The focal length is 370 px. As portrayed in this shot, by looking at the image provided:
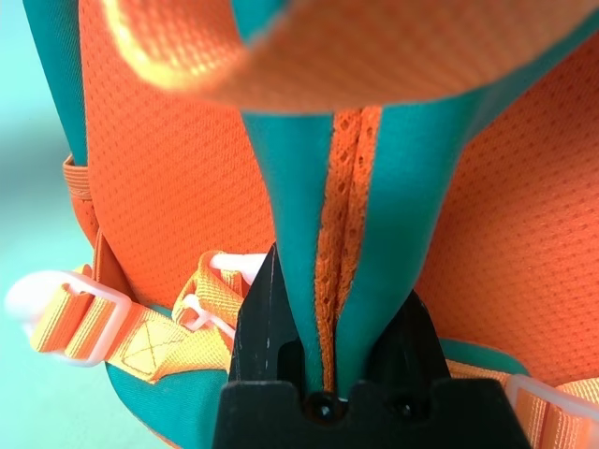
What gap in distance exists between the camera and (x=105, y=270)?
0.453 feet

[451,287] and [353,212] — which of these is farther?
[451,287]

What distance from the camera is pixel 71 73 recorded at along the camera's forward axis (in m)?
0.12

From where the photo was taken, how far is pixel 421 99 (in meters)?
0.05

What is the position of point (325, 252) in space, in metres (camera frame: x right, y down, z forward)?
(0.006, 0.005, 0.066)

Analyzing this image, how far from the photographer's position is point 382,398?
6.1 centimetres

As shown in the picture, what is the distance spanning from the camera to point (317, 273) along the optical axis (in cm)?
6.9

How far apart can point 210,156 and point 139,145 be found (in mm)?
27

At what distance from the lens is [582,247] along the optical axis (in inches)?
3.70

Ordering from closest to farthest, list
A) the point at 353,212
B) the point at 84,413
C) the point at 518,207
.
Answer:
1. the point at 353,212
2. the point at 518,207
3. the point at 84,413

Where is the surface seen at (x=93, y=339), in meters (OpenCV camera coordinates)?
(-0.068, 0.040, 0.125)

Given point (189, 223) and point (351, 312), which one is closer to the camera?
point (351, 312)

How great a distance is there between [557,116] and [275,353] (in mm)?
84

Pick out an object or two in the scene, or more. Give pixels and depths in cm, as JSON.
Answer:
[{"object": "teal strap", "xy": [323, 281], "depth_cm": 6.9}]

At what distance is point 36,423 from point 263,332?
164 mm

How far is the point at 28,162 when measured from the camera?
11.60 inches

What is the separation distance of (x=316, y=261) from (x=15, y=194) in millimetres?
298

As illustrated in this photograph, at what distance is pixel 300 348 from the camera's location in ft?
0.25
